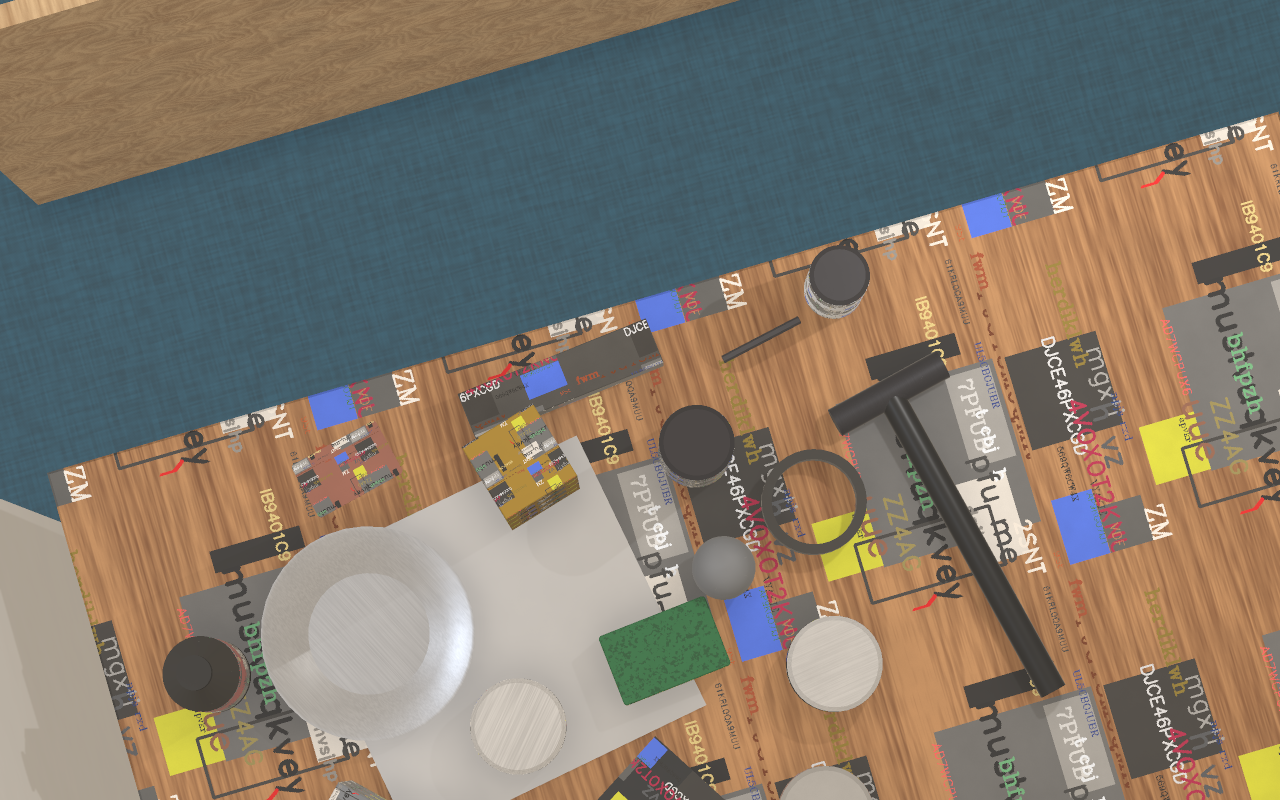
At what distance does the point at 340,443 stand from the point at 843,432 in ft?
1.477

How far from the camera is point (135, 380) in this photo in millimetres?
4909

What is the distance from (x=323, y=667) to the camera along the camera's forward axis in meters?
4.125

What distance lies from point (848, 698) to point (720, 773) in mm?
135

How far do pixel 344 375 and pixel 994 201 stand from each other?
0.990 m

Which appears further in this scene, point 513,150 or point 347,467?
point 513,150

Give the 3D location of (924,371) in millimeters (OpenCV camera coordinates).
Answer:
(254, -25, 4126)

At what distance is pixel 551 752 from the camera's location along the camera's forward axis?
408.9cm

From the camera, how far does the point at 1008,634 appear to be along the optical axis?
162.06 inches

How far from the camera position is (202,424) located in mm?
4905

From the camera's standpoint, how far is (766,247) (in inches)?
193.72

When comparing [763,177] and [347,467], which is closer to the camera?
[347,467]

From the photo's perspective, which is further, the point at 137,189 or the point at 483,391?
the point at 137,189

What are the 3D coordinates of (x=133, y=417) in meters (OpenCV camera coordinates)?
(-0.537, 0.019, 4.906)

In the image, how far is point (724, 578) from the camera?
4084 mm

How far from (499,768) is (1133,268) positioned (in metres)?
0.724

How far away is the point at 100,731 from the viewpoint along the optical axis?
4.639 m
